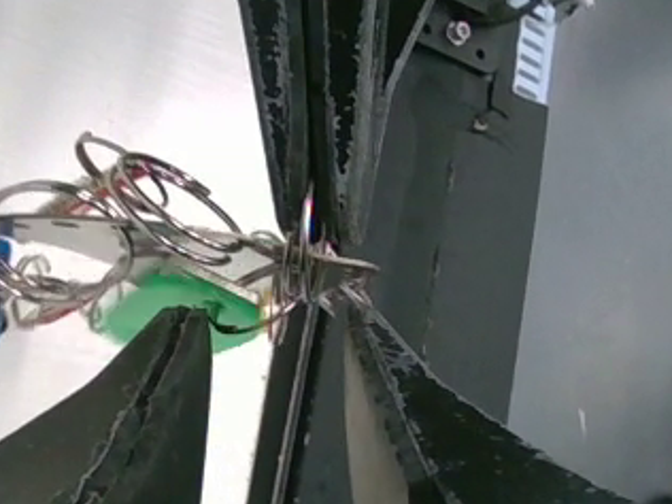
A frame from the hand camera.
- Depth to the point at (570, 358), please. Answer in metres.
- ~0.569 meters
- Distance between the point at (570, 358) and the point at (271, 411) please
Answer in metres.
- ~0.207 meters
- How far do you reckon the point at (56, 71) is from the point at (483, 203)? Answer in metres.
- ~0.255 meters
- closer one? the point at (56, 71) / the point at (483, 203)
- The point at (56, 71)
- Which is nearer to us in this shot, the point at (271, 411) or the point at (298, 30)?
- The point at (298, 30)
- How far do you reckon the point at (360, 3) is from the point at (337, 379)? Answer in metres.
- ~0.369 meters
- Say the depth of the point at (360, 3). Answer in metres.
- ~0.126 meters
